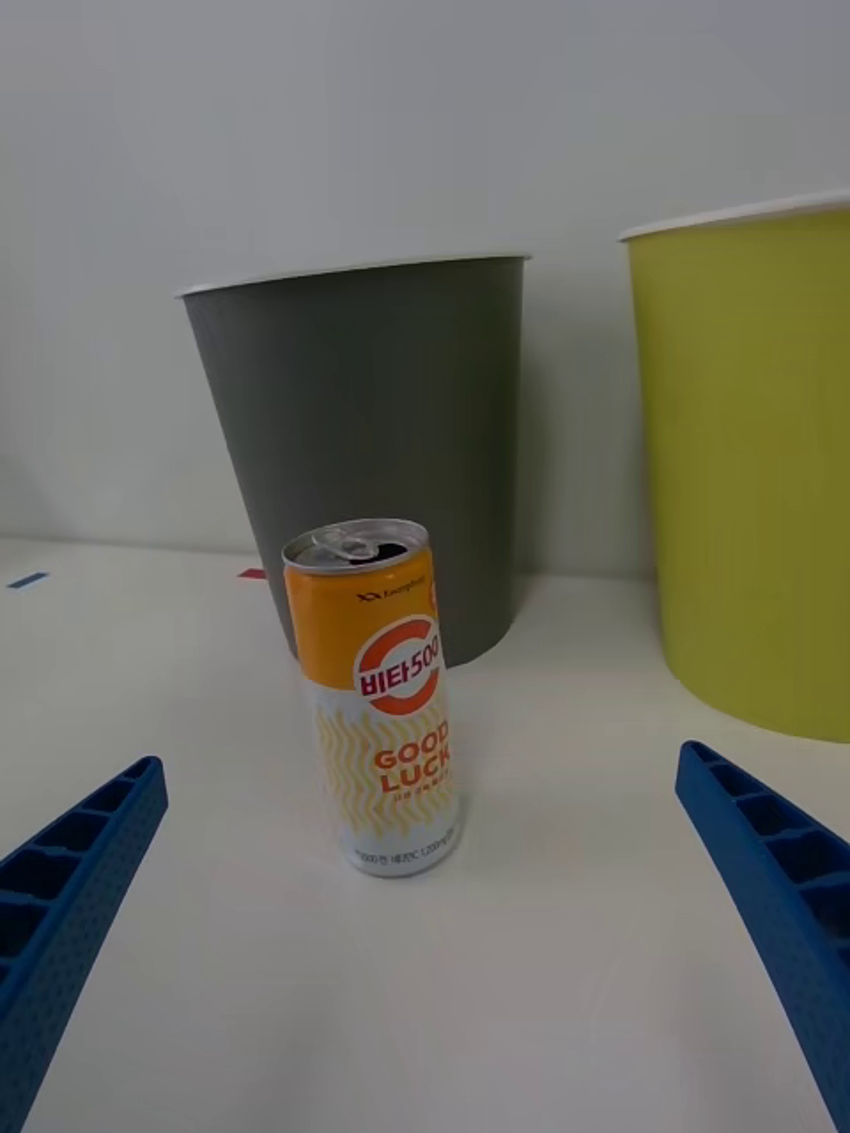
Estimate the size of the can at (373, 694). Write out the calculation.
Physical span ~ 14.0 cm
Edges: (353, 520), (394, 876)
Apparent span = sqrt((394 - 353)**2 + (876 - 520)**2) = 358 px
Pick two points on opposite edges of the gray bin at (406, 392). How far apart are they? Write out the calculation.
Physical span ~ 16.4 cm
Edges: (238, 480), (513, 456)
Apparent span = sqrt((513 - 238)**2 + (480 - 456)**2) = 276 px
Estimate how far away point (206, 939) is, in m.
0.257
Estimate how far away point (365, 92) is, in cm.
46.3
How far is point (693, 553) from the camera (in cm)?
34.0
